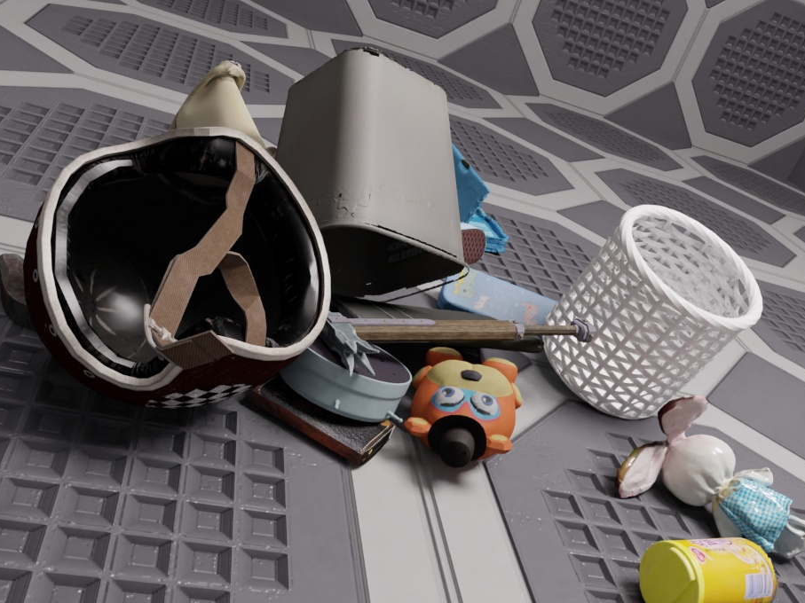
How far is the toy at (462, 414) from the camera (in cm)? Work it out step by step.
Edge pixels: (453, 348), (453, 467)
True span ≈ 11.6 cm
Span in pixels = 467 - 348 = 119 px
Focal length ≈ 810 px
Depth = focal length * true span / span in pixels = 810 * 11.6 / 119 = 79.0 cm
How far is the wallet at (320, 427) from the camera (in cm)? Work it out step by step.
Edge pixels: (247, 397), (382, 447)
True span ≈ 13.4 cm
Span in pixels = sqrt((382 - 247)^2 + (447 - 397)^2) = 144 px
Depth = focal length * true span / span in pixels = 810 * 13.4 / 144 = 75.4 cm
